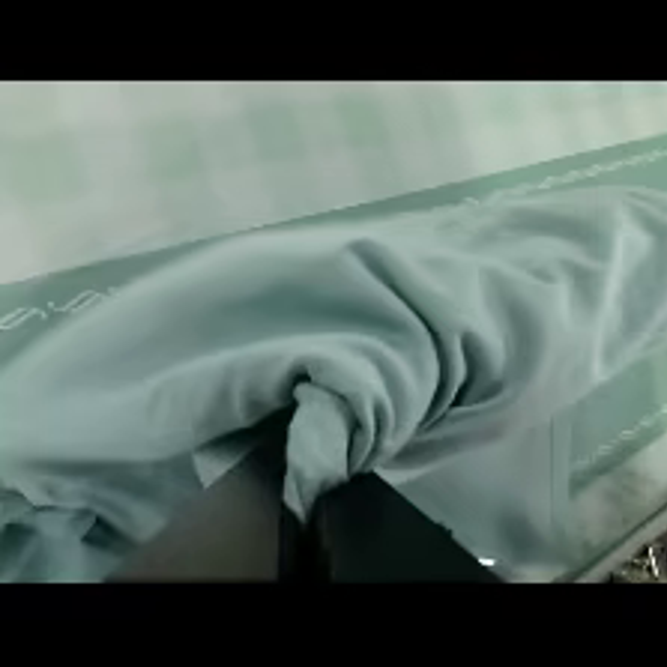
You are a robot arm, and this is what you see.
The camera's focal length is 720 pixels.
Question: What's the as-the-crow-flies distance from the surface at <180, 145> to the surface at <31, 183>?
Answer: 9 centimetres

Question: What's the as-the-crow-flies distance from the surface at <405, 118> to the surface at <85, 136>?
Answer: 23 centimetres

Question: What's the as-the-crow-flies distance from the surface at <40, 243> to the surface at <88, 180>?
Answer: 4 centimetres

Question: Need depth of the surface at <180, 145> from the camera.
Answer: 42 centimetres

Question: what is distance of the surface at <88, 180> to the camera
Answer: 38 centimetres

